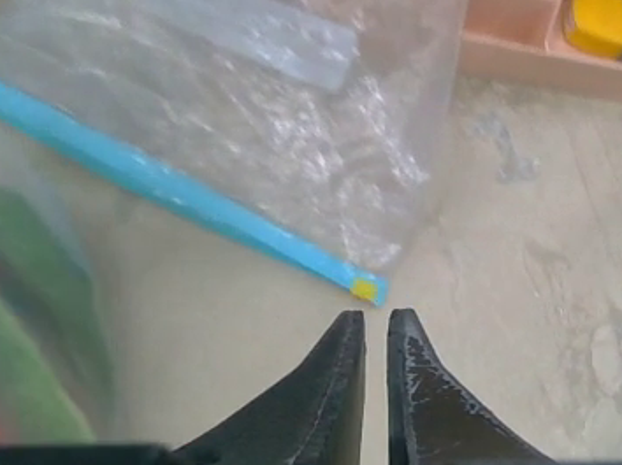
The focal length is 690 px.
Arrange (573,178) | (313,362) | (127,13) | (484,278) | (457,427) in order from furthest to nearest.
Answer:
(573,178) > (484,278) > (127,13) > (313,362) > (457,427)

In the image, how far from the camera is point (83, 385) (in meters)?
0.352

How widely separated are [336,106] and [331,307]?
4.53 inches

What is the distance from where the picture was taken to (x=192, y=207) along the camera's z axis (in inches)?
14.98

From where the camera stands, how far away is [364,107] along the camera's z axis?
390 mm

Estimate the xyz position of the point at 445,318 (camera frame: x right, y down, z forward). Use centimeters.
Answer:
(8.1, 5.2, 40.6)

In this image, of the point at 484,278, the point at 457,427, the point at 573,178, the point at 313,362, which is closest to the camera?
the point at 457,427

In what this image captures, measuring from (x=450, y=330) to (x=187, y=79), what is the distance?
0.210m

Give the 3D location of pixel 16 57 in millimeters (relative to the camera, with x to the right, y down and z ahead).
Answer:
(-164, -99, 408)

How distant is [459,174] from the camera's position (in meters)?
0.439

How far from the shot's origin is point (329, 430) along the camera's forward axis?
84 mm

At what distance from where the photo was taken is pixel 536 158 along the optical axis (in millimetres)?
456

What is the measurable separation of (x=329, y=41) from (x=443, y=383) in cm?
30.4

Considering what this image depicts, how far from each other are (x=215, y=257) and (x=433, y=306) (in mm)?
130

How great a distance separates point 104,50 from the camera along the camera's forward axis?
397mm

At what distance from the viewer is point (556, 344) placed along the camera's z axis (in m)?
0.415

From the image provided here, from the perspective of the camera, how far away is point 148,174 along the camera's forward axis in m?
0.375

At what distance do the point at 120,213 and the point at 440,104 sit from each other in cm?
19.0

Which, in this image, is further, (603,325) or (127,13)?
(603,325)

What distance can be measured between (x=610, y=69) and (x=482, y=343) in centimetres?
21.1

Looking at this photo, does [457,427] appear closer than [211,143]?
Yes

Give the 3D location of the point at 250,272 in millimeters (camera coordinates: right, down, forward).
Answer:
(-33, 22, 394)

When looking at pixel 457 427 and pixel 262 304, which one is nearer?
pixel 457 427
